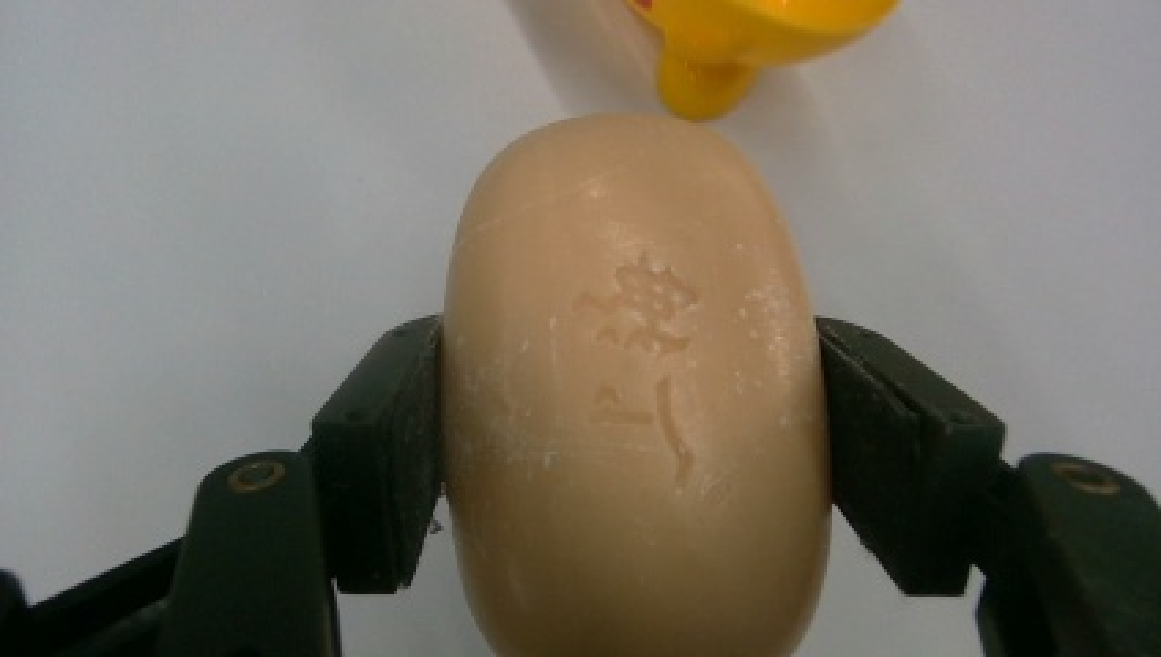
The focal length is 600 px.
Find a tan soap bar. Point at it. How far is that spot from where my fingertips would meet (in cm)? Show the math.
Where the fingertips would meet: pixel (626, 362), depth ≈ 11.2 cm
Tan soap bar: pixel (639, 458), depth ≈ 7.1 cm
Ahead = object depth − fingertip depth = 7.1 − 11.2 = -4.1 cm
Right of the fingertips ≈ -0.2 cm
Down from the fingertips ≈ 0.9 cm
Distance = √(ahead² + right² + down²) = √((-4.1)² + (-0.2)² + 0.9²) = 4.2 cm
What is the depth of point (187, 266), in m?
0.172
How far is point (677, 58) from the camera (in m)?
0.168
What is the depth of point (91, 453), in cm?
15.8
